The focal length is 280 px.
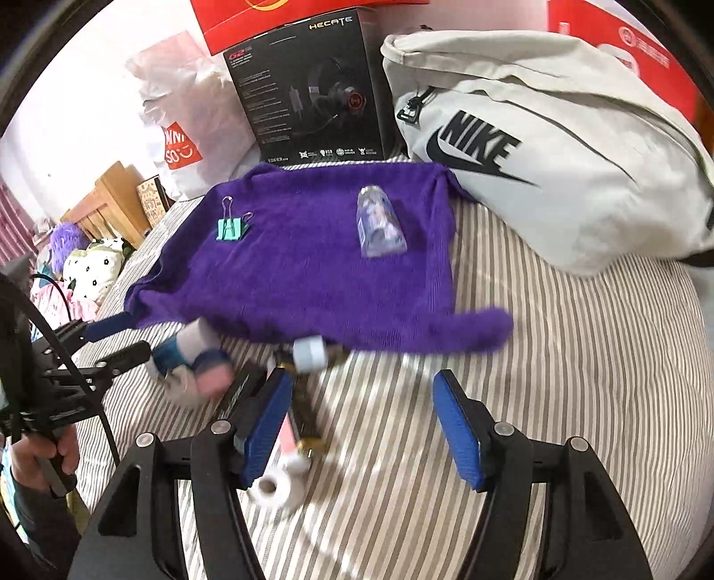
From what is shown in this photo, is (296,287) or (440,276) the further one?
(296,287)

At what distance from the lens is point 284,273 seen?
0.836 ft

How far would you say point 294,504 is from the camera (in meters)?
0.139

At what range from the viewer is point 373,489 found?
0.469 ft

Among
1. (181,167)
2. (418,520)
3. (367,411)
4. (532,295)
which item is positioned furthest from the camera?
(181,167)

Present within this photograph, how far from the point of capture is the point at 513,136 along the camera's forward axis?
0.564 feet

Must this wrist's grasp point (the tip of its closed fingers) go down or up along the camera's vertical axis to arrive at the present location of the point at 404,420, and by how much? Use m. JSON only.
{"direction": "down", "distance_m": 0.040}

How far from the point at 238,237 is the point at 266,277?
88 mm

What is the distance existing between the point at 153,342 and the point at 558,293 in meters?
0.417

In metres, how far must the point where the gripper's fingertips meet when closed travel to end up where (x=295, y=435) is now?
0.070

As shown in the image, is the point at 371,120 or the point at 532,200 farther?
the point at 371,120

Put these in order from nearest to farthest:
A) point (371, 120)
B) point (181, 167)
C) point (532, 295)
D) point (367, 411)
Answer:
1. point (367, 411)
2. point (532, 295)
3. point (371, 120)
4. point (181, 167)

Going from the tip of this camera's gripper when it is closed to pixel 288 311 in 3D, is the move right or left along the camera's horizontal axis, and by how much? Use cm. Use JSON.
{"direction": "left", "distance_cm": 5.3}

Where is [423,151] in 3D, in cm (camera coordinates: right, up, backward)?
(7.2, 17.9, -28.3)

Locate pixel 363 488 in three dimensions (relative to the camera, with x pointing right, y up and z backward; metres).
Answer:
(0.000, -0.116, -0.144)

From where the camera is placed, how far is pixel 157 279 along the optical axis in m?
0.258

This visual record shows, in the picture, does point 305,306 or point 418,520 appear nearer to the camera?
point 418,520

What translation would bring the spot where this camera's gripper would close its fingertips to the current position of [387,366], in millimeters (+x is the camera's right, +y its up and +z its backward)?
(16, -8, -61)

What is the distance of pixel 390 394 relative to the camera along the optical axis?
0.585 ft

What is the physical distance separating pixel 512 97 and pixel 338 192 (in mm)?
224

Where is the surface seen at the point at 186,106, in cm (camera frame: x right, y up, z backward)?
(-25.2, 28.1, -25.5)

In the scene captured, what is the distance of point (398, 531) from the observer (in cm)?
12.3

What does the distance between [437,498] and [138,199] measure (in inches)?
42.11

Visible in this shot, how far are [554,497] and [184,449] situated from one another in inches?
4.50

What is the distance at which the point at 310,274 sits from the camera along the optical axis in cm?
24.8

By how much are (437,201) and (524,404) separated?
18.6 centimetres

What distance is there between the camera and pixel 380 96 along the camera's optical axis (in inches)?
11.21
